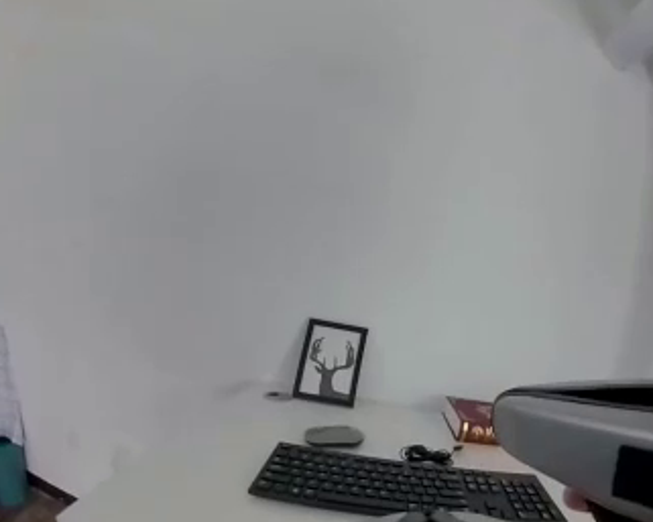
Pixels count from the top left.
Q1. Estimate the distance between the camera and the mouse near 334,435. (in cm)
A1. 49.1

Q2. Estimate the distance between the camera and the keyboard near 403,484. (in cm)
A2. 33.5

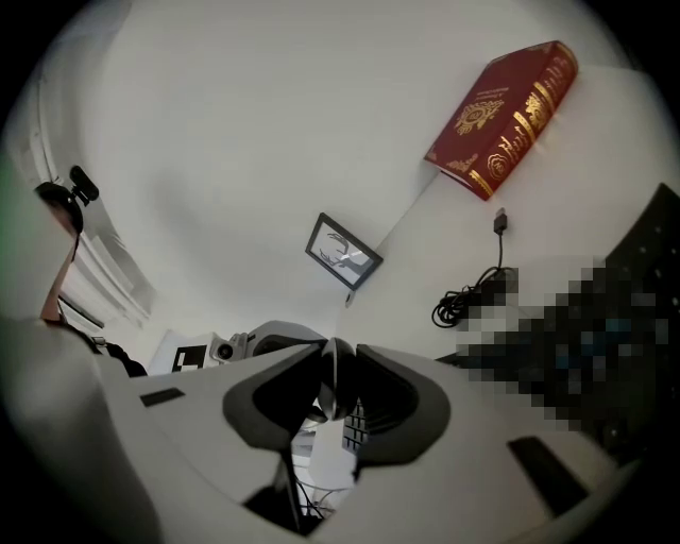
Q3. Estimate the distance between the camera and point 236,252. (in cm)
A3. 56.6

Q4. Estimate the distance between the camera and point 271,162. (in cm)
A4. 32.6

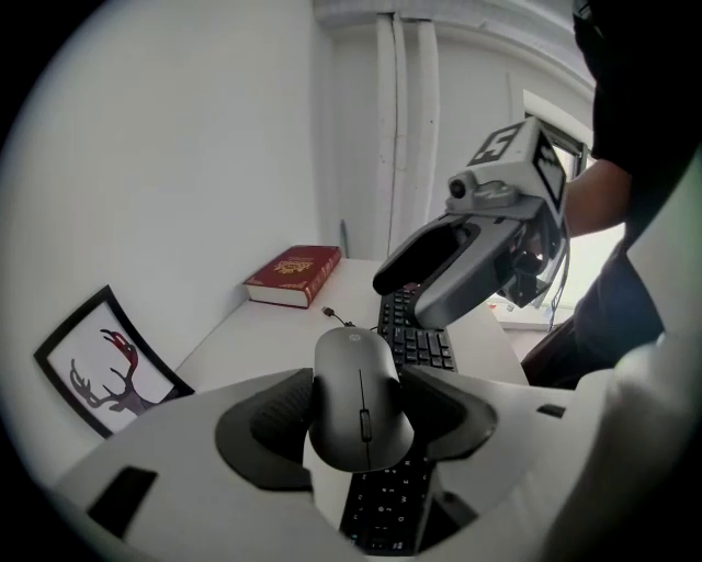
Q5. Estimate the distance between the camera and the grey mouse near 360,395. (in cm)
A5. 9.7

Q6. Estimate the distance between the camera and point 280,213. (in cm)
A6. 48.0

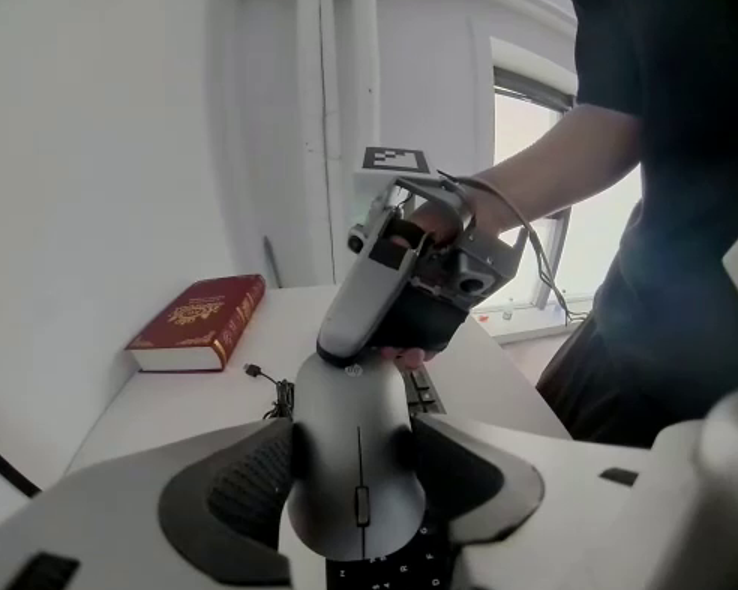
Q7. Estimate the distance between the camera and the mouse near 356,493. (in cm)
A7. 8.2

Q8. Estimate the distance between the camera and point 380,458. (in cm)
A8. 9.5

